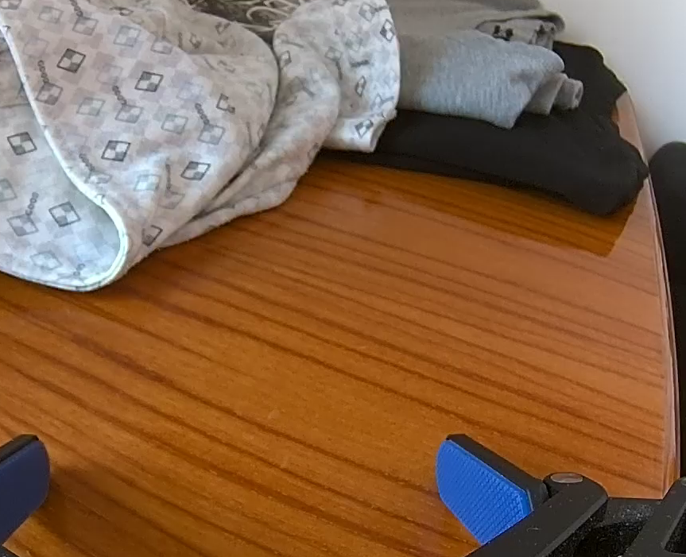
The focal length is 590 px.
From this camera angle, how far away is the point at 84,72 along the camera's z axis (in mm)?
212

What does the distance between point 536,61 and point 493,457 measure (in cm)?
28.6

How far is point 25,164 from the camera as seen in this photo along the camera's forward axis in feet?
0.66

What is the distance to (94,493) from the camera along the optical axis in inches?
5.19

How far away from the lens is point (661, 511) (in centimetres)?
7.5

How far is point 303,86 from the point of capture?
303 mm

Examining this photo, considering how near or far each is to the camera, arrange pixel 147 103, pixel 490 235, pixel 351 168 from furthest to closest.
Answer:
pixel 351 168 → pixel 490 235 → pixel 147 103

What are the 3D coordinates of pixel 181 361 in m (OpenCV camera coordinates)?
(-0.049, 0.025, 0.174)

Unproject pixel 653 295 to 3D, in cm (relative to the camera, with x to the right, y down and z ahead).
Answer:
(13.8, 0.6, 23.5)

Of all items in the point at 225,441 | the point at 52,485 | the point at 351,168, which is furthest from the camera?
the point at 351,168

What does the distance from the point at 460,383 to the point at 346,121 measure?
0.17 meters

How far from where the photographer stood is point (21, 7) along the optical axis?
190 millimetres

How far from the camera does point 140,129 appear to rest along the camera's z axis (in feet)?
0.73

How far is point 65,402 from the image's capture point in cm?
15.5

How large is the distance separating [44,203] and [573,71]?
16.13 inches

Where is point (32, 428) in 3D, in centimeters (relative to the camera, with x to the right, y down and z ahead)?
(-8.5, 4.2, 14.5)

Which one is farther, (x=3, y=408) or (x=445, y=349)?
(x=445, y=349)

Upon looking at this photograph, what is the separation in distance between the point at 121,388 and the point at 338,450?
0.215ft

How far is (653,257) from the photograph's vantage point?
26.2cm

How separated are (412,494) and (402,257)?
11.1 cm

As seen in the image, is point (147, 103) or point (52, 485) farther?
point (147, 103)

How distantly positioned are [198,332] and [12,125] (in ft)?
0.38

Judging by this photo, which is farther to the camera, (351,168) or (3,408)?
(351,168)
